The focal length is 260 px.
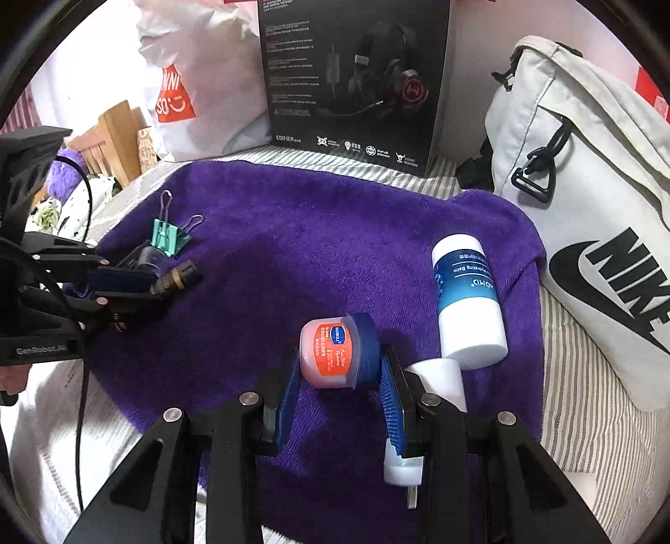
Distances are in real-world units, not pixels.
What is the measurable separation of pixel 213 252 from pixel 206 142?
0.207 meters

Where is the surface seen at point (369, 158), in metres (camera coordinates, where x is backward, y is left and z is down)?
(-0.271, -0.033, -0.145)

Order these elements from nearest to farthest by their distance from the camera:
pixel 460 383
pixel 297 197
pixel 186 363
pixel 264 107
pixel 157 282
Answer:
pixel 460 383, pixel 186 363, pixel 157 282, pixel 297 197, pixel 264 107

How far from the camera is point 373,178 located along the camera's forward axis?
25.3 centimetres

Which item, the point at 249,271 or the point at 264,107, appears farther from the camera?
the point at 264,107

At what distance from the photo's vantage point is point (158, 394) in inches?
4.57

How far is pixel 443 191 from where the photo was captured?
0.242 m

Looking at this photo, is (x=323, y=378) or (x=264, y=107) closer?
(x=323, y=378)

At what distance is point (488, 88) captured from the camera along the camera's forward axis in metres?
0.194

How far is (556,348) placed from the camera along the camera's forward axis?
0.134 meters

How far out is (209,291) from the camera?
6.36 inches

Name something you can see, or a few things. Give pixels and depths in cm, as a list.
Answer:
- white USB stick (403,472): 8.1 cm
- blue lid (369,351): 10.8 cm
- towel (293,234): 19.3 cm

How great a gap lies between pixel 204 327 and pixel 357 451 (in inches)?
4.54

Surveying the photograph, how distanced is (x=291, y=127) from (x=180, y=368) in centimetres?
29.3

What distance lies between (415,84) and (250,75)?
0.200m

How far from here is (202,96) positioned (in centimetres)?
21.0

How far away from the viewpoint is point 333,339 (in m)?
0.112

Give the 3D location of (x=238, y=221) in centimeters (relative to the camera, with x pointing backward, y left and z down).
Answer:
(-20.6, 8.8, -5.4)
